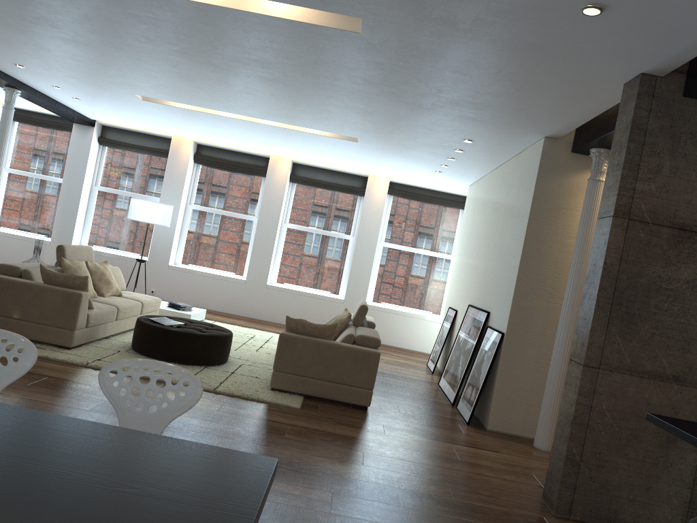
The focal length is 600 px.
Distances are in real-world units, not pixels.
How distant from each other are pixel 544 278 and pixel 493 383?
118 centimetres

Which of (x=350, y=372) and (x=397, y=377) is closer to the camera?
(x=350, y=372)

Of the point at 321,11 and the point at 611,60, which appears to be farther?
the point at 321,11

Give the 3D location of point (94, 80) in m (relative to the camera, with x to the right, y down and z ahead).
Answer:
(-3.20, -2.27, 7.59)

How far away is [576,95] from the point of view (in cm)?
467

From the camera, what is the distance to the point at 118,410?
2456mm

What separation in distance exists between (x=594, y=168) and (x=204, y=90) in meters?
4.32

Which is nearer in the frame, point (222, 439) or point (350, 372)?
point (222, 439)

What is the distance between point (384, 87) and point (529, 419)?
3.54m

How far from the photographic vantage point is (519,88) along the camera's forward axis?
4775mm

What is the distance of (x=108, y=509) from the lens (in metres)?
1.40

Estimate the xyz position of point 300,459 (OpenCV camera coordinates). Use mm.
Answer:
(-330, 1358, 4146)

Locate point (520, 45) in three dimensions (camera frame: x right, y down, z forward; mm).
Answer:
(1124, -1409, 3948)

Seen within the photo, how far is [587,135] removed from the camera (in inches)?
223

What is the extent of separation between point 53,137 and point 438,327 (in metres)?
8.09

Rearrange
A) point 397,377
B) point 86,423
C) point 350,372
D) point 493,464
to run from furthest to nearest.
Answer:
point 397,377
point 350,372
point 493,464
point 86,423

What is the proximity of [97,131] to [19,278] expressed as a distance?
19.8 feet

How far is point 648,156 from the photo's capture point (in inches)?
157

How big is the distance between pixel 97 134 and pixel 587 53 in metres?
9.73

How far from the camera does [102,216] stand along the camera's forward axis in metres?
11.4

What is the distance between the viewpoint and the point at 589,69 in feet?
13.5

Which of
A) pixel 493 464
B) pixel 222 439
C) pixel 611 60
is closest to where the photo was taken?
pixel 611 60

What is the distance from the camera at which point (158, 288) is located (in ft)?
36.4
